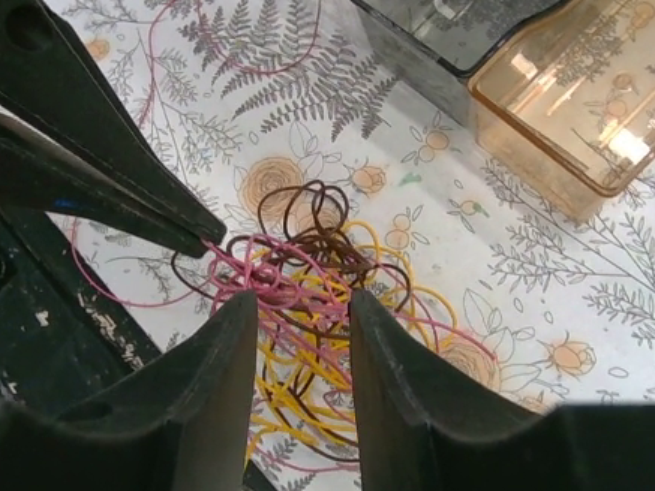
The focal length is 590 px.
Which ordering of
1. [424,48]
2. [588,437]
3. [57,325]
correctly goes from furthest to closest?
[57,325]
[424,48]
[588,437]

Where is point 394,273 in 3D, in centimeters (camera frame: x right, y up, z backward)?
(3.6, -1.5, -31.7)

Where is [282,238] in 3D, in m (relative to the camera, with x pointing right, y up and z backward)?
(-0.026, 0.004, -0.338)

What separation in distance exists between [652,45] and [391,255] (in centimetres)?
18.0

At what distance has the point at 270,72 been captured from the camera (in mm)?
365

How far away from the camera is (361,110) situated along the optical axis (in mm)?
347

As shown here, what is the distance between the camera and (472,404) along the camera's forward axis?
79mm

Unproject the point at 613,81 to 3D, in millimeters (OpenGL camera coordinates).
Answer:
(154, 88, -317)

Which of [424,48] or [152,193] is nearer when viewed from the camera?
[152,193]

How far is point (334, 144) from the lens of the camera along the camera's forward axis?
0.345 m

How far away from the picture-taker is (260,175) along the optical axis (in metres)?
0.352

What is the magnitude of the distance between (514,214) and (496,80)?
0.072 meters

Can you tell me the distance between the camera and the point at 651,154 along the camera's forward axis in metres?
0.242

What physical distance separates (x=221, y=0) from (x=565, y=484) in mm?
405

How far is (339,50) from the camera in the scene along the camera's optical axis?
359 mm

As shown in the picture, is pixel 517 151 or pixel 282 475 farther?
pixel 282 475

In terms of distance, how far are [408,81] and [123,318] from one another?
22.3 cm

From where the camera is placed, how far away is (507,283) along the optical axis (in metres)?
0.306

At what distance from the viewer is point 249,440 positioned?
1.037 feet

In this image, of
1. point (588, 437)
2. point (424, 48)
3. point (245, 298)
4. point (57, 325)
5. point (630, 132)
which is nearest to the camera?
point (588, 437)

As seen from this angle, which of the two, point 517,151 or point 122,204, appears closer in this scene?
point 122,204

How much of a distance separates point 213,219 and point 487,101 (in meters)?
0.156

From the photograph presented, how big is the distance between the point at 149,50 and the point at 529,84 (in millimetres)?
246
